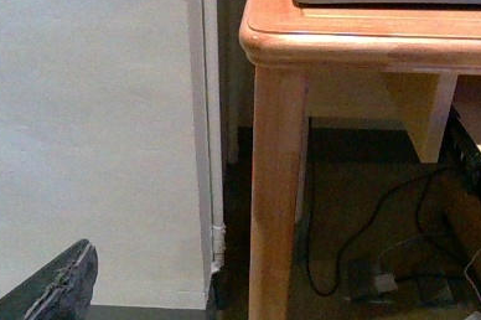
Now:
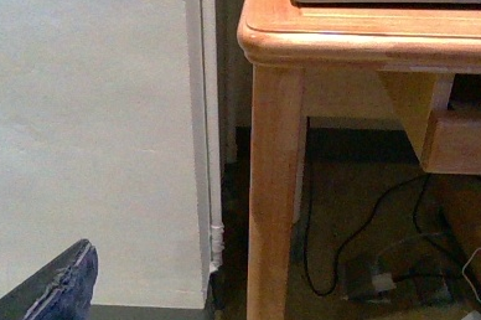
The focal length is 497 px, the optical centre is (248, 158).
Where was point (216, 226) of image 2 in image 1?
[218, 226]
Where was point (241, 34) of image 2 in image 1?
[243, 35]
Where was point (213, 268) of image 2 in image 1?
[215, 269]
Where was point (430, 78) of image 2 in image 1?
[433, 79]
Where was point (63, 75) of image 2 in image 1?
[65, 75]
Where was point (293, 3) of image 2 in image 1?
[295, 3]
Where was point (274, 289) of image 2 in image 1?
[276, 290]
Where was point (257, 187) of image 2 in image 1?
[259, 189]
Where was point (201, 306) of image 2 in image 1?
[203, 307]
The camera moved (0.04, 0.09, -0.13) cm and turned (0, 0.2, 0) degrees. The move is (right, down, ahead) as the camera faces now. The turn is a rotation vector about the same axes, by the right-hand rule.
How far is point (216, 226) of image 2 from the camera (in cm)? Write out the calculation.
Match in image 1: (218, 226)
Lens distortion: small
Corrected for the turn = (218, 226) rotated by (0, -0.2, 0) degrees = (216, 226)
Disparity in x = 216 - 216 = 0 px, too small to triangulate
Depth by eye: about 93.8 cm
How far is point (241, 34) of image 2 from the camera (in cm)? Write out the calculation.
Match in image 1: (243, 35)
Lens distortion: small
Corrected for the turn = (243, 35) rotated by (0, -0.2, 0) degrees = (241, 35)
Disparity in y = 35 - 34 = 1 px, too small to triangulate
Depth by eye: about 35.1 cm
